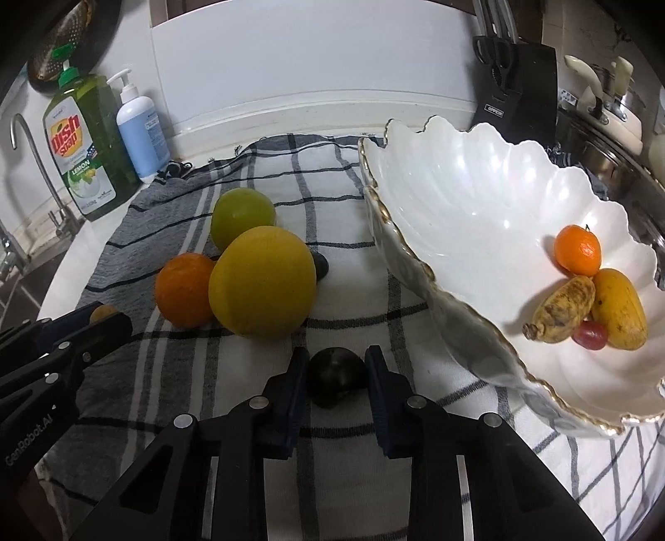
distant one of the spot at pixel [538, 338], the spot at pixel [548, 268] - the spot at pixel [548, 268]
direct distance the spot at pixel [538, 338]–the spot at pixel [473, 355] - 7.1 cm
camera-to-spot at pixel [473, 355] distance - 7.4 cm
